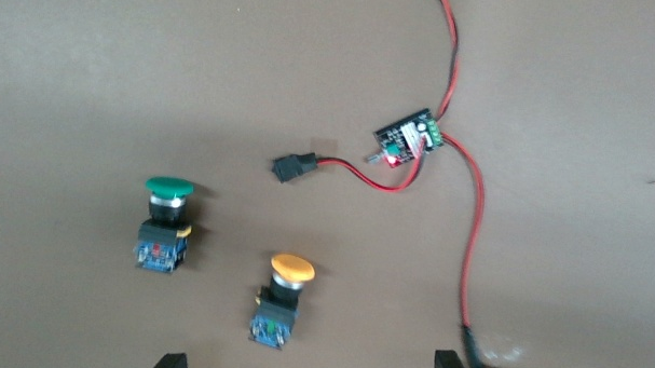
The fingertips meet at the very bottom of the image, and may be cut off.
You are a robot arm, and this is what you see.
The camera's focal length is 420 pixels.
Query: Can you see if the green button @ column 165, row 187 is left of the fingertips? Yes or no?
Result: yes
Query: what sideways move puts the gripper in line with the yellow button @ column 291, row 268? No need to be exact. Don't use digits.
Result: left: three centimetres
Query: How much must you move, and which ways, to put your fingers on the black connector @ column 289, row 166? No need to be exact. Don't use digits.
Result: left: three centimetres, up: eight centimetres and forward: twenty centimetres
